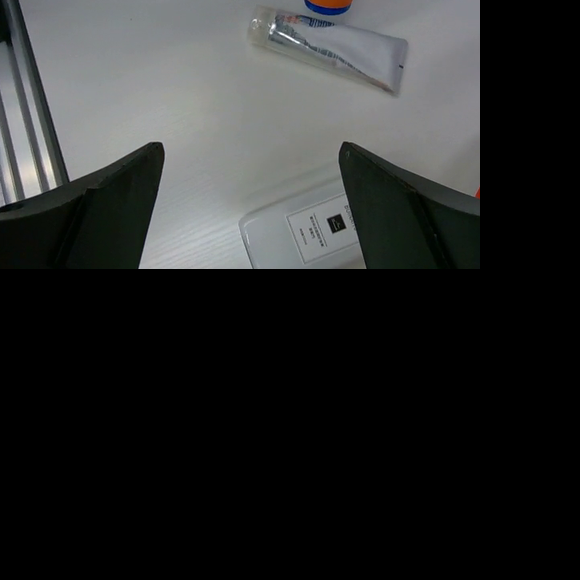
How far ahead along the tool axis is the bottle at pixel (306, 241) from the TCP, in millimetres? Around 14 millimeters to go.
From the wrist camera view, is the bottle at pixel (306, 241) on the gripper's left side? nope
